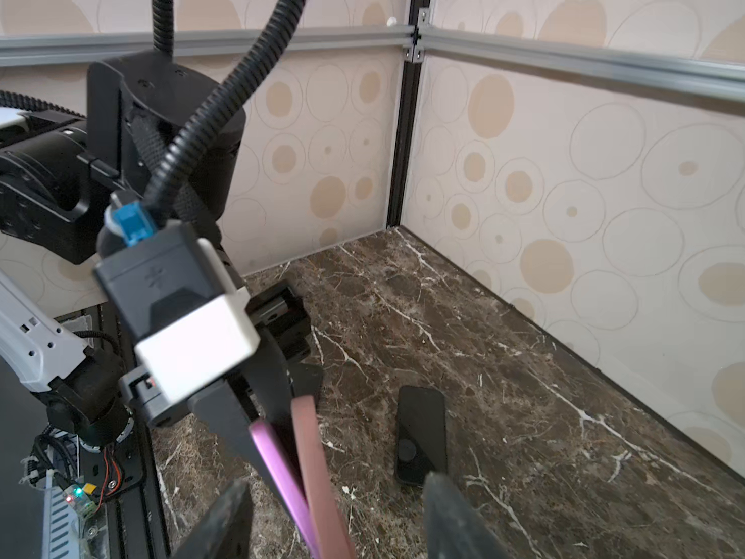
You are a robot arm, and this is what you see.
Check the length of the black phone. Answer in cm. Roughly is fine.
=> Roughly 15 centimetres.
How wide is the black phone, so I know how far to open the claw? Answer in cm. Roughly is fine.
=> Roughly 7 centimetres.
